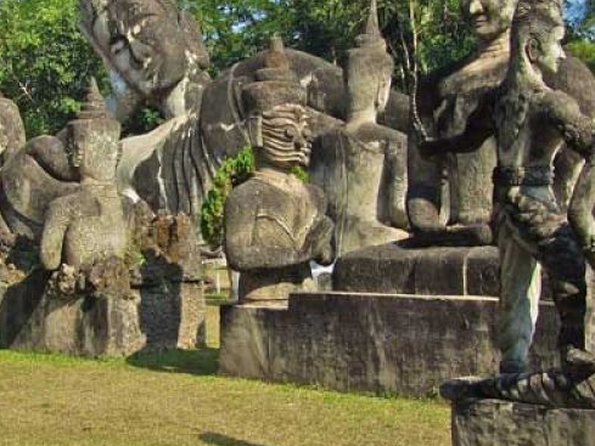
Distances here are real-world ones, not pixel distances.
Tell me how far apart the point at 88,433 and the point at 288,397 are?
1514 millimetres

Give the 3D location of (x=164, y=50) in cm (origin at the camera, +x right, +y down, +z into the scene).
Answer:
(-206, -268, 2008)

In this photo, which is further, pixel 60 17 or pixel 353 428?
pixel 60 17

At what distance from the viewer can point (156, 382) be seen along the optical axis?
9334mm

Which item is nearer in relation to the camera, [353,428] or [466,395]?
[466,395]

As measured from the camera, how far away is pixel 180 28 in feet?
67.6

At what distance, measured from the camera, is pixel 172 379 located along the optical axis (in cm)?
943

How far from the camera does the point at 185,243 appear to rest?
37.9ft

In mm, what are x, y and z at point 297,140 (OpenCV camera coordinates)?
(0, -611, 9612)

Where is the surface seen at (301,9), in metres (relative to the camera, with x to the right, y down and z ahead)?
(0.08, -4.86, 29.50)

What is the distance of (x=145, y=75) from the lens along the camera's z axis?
20286 millimetres

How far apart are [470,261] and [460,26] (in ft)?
67.6

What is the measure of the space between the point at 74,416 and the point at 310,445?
1.77 m

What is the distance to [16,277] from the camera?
40.5 feet

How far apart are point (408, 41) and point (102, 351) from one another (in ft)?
62.0

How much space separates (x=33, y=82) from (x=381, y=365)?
23.7 metres

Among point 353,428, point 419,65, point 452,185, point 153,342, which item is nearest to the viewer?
point 353,428

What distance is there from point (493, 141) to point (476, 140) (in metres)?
2.04

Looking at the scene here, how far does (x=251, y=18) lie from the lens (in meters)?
36.4

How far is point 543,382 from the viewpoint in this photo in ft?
16.8

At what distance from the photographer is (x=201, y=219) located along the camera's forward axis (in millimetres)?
18925

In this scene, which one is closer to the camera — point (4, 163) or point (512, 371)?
point (512, 371)

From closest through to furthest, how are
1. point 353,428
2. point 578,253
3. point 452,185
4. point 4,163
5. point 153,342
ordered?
point 578,253 → point 353,428 → point 452,185 → point 153,342 → point 4,163
